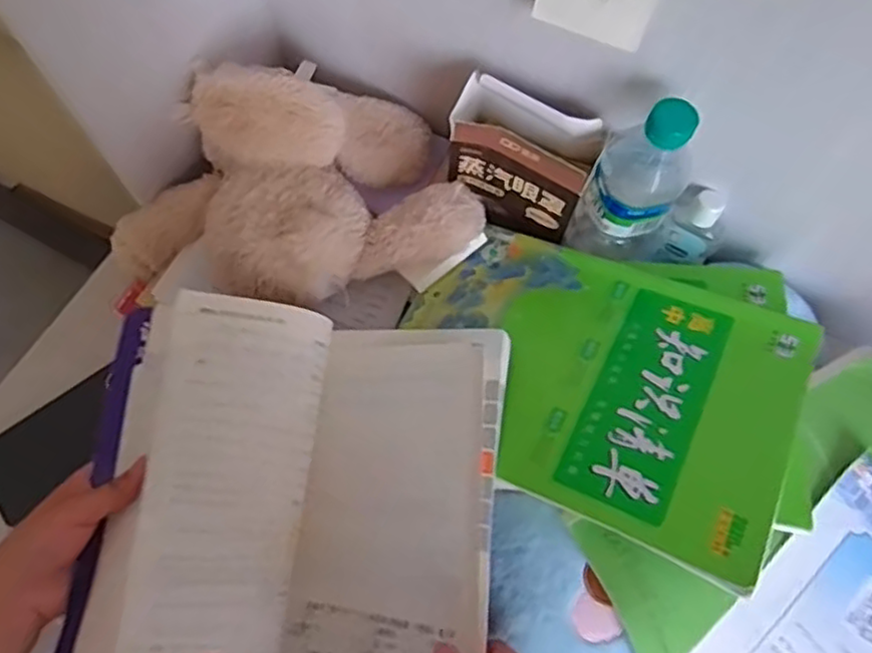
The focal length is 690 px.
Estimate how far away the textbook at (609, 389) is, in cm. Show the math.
Opposite edges: (400, 325), (794, 430)
Actual size ≈ 30.4 cm
Size in the image = sqrt((794 - 400)^2 + (430 - 325)^2) = 408 px
Depth = focal length * actual size / size in the image = 690 * 30.4 / 408 = 51.4 cm
